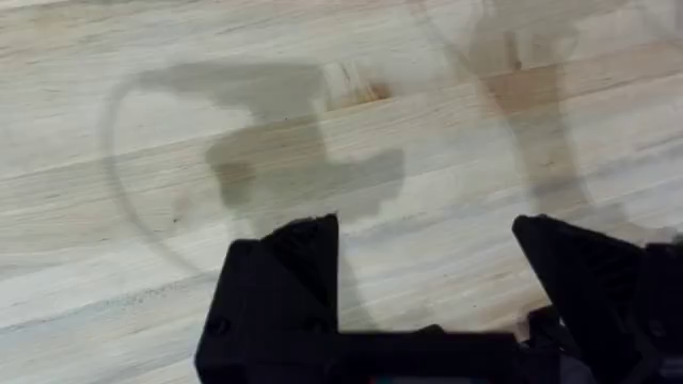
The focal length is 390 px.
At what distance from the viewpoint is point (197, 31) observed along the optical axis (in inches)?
14.49

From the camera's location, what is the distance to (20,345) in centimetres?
38.5

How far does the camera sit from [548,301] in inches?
21.11

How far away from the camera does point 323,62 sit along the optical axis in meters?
0.401

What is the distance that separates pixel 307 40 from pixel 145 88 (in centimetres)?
16.3

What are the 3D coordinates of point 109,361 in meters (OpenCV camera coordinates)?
(-0.241, 0.174, 0.409)

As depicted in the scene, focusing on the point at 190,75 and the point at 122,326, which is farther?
the point at 122,326

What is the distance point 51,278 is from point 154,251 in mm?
97

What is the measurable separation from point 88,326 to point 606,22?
0.681m

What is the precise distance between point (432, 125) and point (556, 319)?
31.8 cm

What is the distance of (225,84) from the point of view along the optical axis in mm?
383

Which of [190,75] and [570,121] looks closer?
[190,75]

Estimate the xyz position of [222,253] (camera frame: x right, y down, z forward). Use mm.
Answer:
(-124, 61, 415)

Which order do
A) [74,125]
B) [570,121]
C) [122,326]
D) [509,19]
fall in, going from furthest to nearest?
[570,121], [509,19], [122,326], [74,125]

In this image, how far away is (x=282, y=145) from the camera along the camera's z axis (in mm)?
408

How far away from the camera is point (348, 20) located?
0.399 m

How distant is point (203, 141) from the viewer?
0.389 metres

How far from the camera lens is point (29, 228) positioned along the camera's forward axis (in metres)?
0.367

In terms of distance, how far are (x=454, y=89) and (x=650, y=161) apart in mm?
318

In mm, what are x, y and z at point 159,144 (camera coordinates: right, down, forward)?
(-175, -50, 379)

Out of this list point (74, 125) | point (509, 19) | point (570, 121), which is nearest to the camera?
point (74, 125)

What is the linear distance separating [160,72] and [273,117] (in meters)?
0.113
